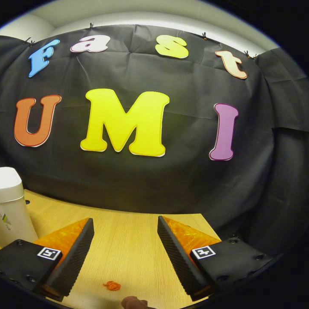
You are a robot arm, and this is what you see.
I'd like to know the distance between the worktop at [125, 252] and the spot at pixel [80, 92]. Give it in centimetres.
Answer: about 76.3cm
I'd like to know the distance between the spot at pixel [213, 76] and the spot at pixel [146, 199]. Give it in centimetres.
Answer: about 79.2cm
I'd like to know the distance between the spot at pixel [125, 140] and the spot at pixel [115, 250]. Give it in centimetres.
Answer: about 47.9cm
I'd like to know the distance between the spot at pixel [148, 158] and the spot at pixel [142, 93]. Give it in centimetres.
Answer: about 31.9cm
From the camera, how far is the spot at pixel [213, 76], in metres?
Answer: about 0.565m
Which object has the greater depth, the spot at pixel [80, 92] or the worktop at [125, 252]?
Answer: the spot at pixel [80, 92]
